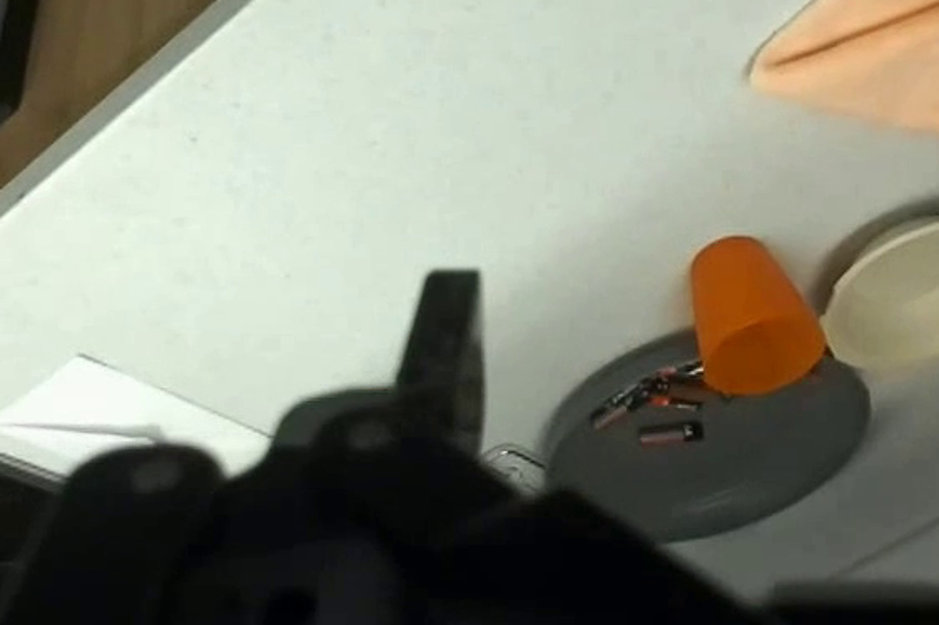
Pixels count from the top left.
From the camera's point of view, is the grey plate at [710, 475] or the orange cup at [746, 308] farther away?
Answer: the grey plate
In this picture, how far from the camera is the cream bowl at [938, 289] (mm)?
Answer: ~859 mm
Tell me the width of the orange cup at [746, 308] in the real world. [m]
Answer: ~0.076 m
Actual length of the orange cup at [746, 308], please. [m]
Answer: ~0.107 m
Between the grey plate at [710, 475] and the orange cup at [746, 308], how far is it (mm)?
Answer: ~223 mm
